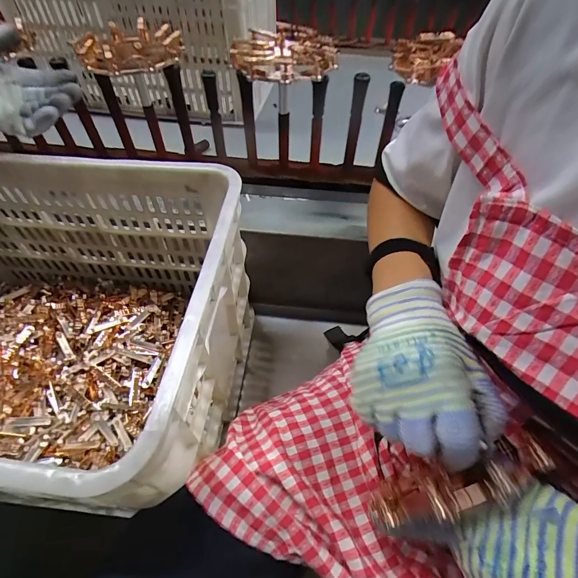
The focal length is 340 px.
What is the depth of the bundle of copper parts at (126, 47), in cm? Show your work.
Opposite edges: (74, 52), (183, 40)
Actual size ≈ 14.3 cm
Size in pixels = √((183 − 74)² + (52 − 40)²) = 110 px
Depth = focal length × actual size / size in pixels = 340 × 14.3 / 110 = 44.2 cm
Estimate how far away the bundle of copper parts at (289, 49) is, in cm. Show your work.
Opposite edges: (228, 53), (337, 53)
Actual size ≈ 13.5 cm
Size in pixels = 337 − 228 = 109 px
Depth = focal length × actual size / size in pixels = 340 × 13.5 / 109 = 42.1 cm
